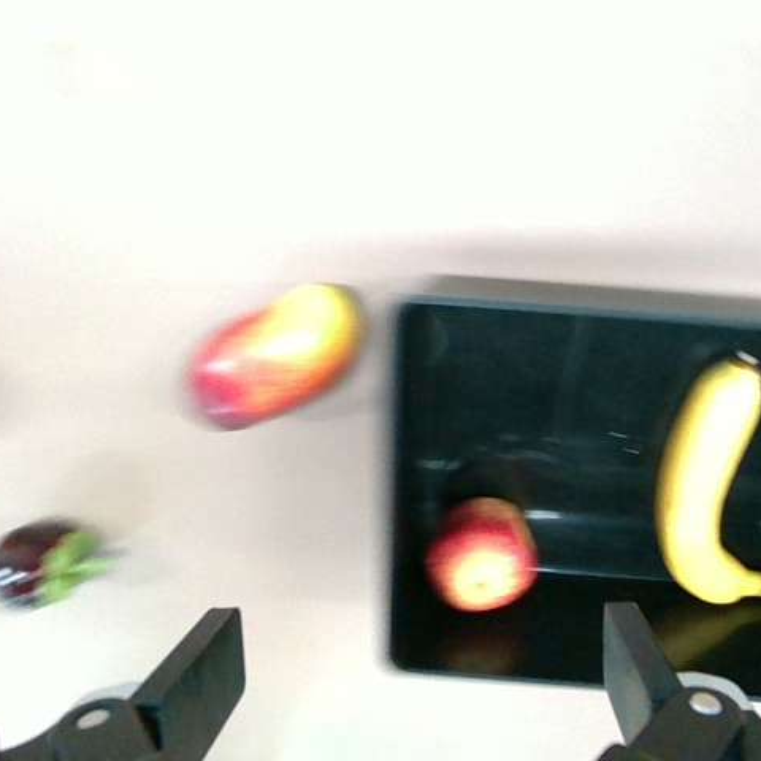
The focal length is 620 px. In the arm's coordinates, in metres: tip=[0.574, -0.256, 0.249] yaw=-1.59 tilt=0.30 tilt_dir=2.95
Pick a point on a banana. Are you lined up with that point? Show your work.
Banana: at (723, 405)
Spot straight below the gripper: (470, 334)
Offset right in the picture ≈ 0.158 m
Offset up in the picture ≈ -0.035 m
Picture right, in the arm's axes = (cos(yaw), sin(yaw)) = (cos(-1.59), sin(-1.59)) = (-0.019, -1.000)
Picture up, in the arm's axes = (-sin(yaw), cos(yaw)) = (1.000, -0.019)
Move = offset right × picture right + offset up × picture up = 0.158 × (-0.019, -1.000) + (-0.035) × (1.000, -0.019) = (-0.038, -0.157) m
New position = tip + move = (0.574, -0.256) + (-0.038, -0.157) = (0.536, -0.413) m
Distance to move = √((-0.038)² + (-0.157)²) = 0.162 m
Lined up (within 0.02 m)? 0.162 ≥ 0.02, so no
